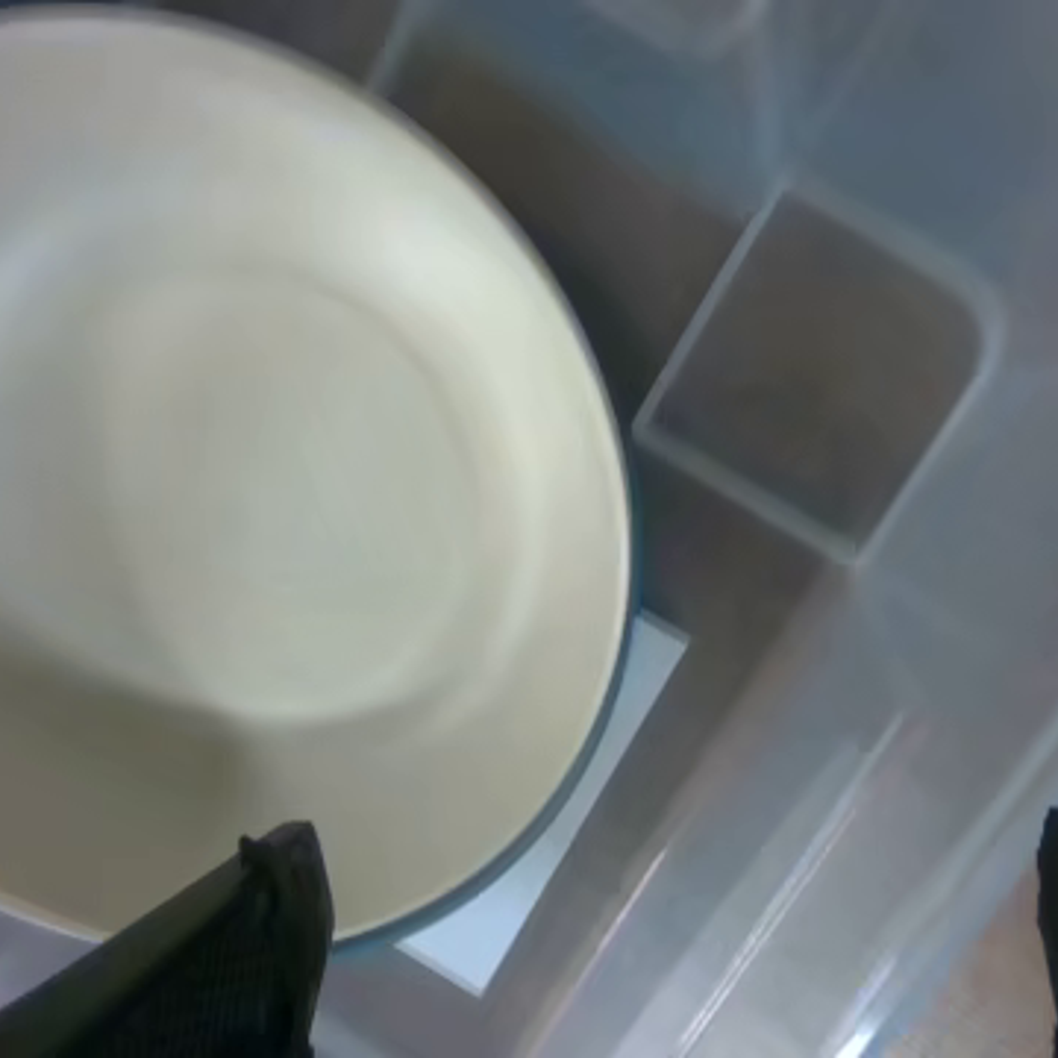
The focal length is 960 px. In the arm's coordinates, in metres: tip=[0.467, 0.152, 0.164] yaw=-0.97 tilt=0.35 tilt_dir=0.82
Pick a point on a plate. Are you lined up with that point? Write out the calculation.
Plate: pixel (180, 559)
Going straight down, the gripper lands at: (710, 595)
Offset right in the picture ≈ -0.138 m
Offset up in the picture ≈ 0.011 m
Picture right, in the arm's axes = (cos(yaw), sin(yaw)) = (cos(-0.97), sin(-0.97)) = (0.565, -0.825)
Picture up, in the arm's axes = (-sin(yaw), cos(yaw)) = (0.825, 0.565)
Move = offset right · picture right + offset up · picture up = -0.138 · (0.565, -0.825) + 0.011 · (0.825, 0.565) = (-0.069, 0.120) m
Target = tip + move = (0.467, 0.152) + (-0.069, 0.120) = (0.398, 0.272) m
Distance to move = √((-0.069)² + 0.120²) = 0.138 m
Lined up (within 0.02 m)? 0.138 ≥ 0.02, so no
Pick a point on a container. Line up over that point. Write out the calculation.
Container: pixel (1003, 260)
Going straight down, the gripper lands at: (710, 595)
Offset right in the picture ≈ 0.075 m
Offset up in the picture ≈ 0.090 m
Picture right, in the arm's axes = (cos(yaw), sin(yaw)) = (cos(-0.97), sin(-0.97)) = (0.565, -0.825)
Picture up, in the arm's axes = (-sin(yaw), cos(yaw)) = (0.825, 0.565)
Move = offset right · picture right + offset up · picture up = 0.075 · (0.565, -0.825) + 0.090 · (0.825, 0.565) = (0.117, -0.011) m
Target = tip + move = (0.467, 0.152) + (0.117, -0.011) = (0.584, 0.141) m
Distance to move = √(0.117² + (-0.011)²) = 0.118 m
Lined up before the move (within 0.02 m)? 0.118 ≥ 0.02, so no
